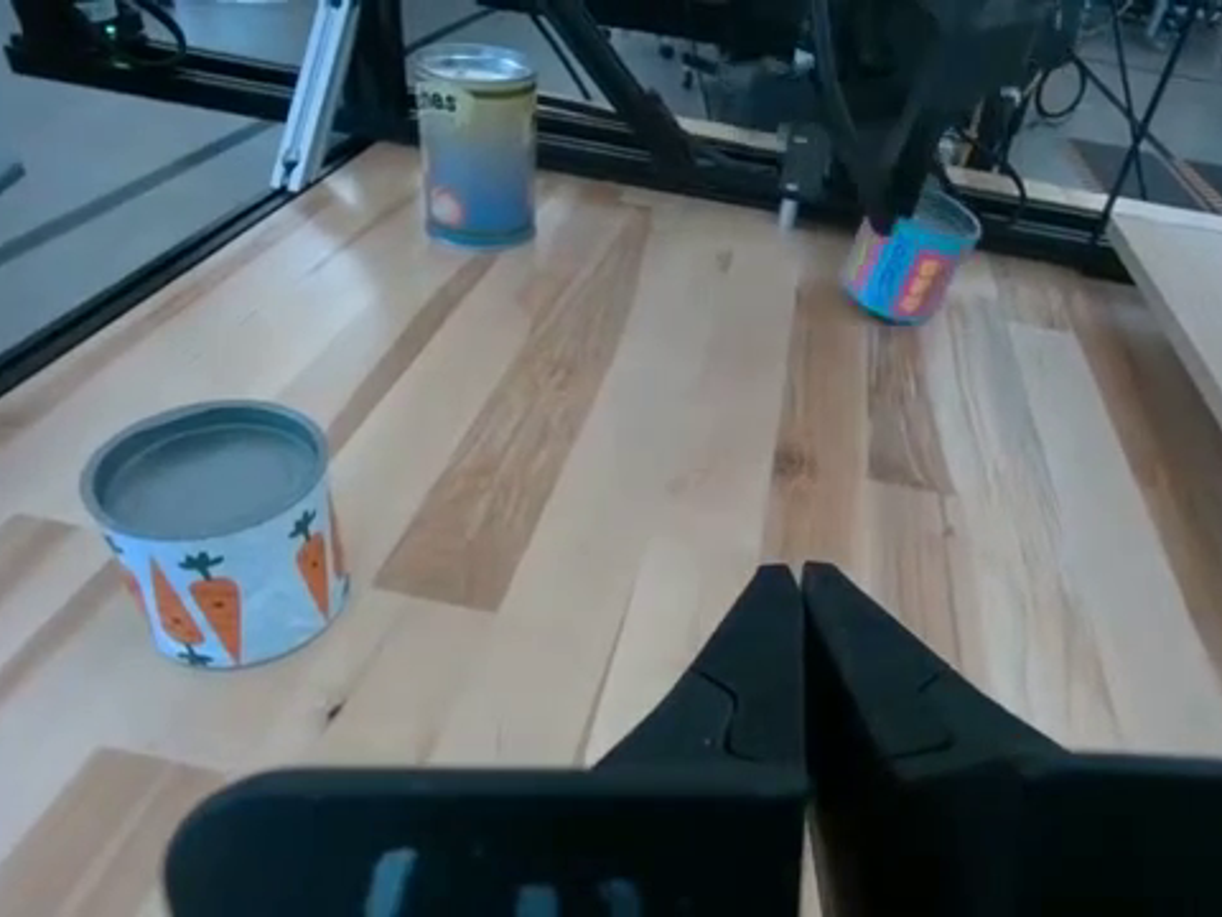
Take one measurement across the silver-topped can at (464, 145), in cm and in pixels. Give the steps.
Real size: about 6.4 cm
Edge pixels: (421, 145), (533, 145)
Size in the image = 533 - 421 = 112 px
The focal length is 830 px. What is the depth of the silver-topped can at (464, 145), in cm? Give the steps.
Distance = focal length * real size / size in the image = 830 * 6.4 / 112 = 47.4 cm
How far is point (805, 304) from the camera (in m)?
0.507
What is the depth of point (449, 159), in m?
0.474
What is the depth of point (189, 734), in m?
0.246
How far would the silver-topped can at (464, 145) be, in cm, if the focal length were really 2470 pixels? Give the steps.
Distance = focal length * real size / size in the image = 2470 * 6.4 / 112 = 141.1 cm
